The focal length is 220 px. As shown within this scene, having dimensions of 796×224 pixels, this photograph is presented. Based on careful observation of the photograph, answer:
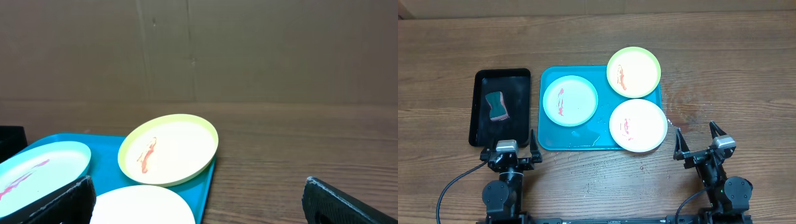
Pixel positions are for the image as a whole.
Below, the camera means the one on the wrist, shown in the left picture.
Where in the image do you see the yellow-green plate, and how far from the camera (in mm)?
(169, 148), 423 mm

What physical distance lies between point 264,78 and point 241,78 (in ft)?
0.199

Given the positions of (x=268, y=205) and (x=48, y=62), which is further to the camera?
(x=48, y=62)

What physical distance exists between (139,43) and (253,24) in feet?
1.048

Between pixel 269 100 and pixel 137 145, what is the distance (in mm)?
378

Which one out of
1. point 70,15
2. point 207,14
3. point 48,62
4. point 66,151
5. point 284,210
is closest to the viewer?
point 284,210

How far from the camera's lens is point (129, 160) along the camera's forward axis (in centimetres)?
39.7

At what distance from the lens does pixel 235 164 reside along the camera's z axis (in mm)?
385

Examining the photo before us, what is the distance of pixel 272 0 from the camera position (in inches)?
19.88

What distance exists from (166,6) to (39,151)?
17.71 inches

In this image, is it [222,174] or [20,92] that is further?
[20,92]

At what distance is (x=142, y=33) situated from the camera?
611mm

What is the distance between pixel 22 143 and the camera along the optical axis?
1.609 feet

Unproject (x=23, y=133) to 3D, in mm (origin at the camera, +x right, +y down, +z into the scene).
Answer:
(-404, 49, 495)

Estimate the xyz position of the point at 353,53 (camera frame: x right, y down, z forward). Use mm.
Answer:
(365, -139, 511)

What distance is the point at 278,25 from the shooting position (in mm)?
524

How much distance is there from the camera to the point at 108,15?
611 millimetres

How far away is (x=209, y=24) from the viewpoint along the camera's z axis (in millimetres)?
560
